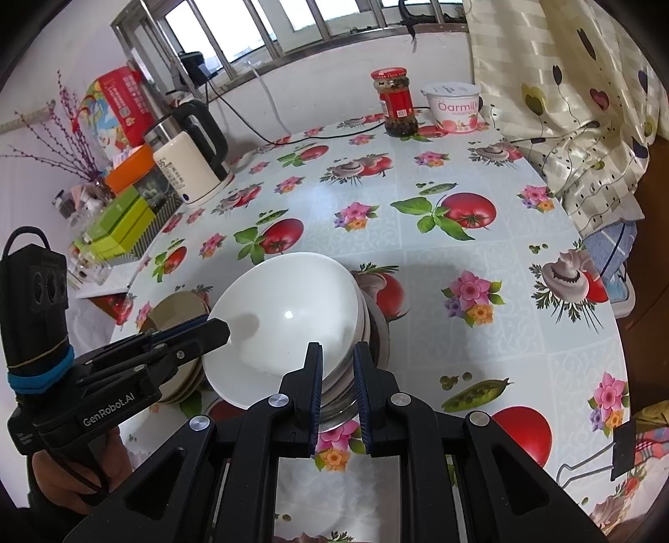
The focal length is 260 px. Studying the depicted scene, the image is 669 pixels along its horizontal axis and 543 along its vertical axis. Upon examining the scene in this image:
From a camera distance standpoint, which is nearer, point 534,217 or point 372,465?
point 372,465

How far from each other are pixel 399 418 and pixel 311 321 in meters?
0.118

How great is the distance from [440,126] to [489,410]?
1.561 ft

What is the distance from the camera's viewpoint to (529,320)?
174 millimetres

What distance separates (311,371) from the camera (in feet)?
0.308

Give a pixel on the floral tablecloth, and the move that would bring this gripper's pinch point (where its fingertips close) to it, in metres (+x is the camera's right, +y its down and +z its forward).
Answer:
(481, 334), offset (0.121, 0.006, 0.057)

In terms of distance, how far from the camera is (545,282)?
0.185 meters

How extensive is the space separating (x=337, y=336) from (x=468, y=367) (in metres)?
0.110

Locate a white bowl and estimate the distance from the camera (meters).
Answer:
(289, 322), 0.187 meters

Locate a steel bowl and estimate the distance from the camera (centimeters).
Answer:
[379,334], 17.8 centimeters

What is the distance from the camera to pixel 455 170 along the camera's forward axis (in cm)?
31.6

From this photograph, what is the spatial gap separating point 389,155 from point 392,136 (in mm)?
81

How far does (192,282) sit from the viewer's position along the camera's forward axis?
1.183 feet

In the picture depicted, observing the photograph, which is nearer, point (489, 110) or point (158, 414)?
point (158, 414)

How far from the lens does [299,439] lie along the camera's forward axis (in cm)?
6.5

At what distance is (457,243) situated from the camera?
24.5 centimetres

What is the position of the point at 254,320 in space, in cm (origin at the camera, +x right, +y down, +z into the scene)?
(-5.9, 2.8, 18.3)

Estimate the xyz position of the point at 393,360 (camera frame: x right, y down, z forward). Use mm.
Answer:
(49, 63, 201)

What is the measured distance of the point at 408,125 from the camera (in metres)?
0.400

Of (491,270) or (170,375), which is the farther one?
(491,270)
